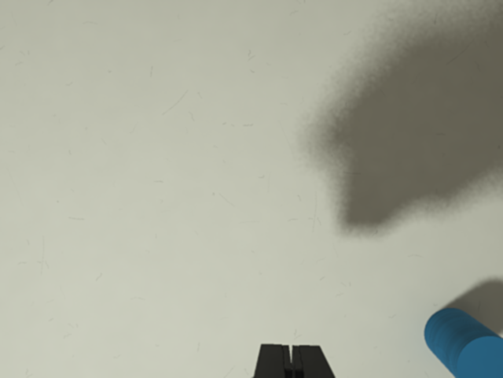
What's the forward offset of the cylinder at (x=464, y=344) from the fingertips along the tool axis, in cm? approximately 5 centimetres
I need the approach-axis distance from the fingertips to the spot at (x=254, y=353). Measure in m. approximately 0.09 metres
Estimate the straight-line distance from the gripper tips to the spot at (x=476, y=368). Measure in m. approximately 0.11 metres
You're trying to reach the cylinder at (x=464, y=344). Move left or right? right
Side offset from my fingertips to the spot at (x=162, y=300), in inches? 3 inches to the left
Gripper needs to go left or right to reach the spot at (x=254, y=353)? left
